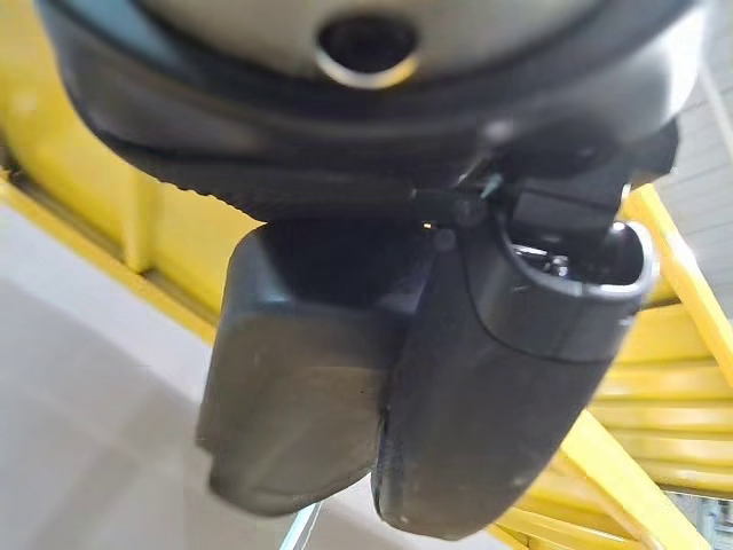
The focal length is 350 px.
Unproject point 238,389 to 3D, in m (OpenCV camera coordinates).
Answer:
(-0.036, 0.025, 0.086)

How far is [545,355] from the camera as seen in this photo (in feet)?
0.209

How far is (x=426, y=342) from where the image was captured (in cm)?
7.2

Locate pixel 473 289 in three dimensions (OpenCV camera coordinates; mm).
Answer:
(16, 0, 63)

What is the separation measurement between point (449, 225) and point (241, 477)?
0.321ft

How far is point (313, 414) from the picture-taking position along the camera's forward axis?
9.0 cm

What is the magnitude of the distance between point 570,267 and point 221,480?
4.50 inches

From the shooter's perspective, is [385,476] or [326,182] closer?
[326,182]

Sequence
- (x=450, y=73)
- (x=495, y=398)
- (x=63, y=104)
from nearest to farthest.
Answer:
(x=450, y=73)
(x=495, y=398)
(x=63, y=104)

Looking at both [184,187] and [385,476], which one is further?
[385,476]

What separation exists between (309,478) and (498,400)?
69 millimetres

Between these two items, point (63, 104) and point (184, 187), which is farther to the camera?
point (63, 104)

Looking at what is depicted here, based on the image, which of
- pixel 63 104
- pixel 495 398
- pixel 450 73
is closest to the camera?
pixel 450 73

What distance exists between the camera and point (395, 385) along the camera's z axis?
82mm

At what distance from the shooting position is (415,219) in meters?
0.068

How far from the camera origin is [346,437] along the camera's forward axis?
0.096 meters

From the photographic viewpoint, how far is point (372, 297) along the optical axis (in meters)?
0.075

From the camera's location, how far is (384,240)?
3.17 inches

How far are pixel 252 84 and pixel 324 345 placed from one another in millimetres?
50

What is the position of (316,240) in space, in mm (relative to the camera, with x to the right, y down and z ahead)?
(-15, -11, 78)

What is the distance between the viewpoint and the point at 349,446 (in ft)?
0.322

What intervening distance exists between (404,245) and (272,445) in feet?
0.220

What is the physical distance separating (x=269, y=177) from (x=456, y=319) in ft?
0.139
